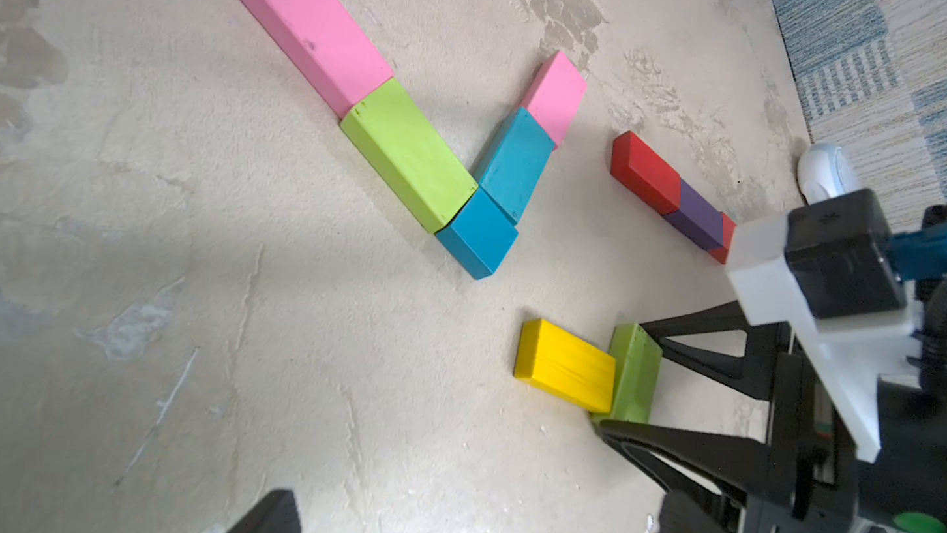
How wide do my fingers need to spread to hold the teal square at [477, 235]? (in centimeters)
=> 3.1 centimeters
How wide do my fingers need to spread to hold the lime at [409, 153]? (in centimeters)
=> 3.1 centimeters
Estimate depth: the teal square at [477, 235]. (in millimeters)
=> 202 millimeters
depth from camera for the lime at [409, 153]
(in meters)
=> 0.188 meters
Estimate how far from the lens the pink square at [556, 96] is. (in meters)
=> 0.261 meters
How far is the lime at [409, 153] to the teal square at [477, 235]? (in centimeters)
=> 4.5 centimeters
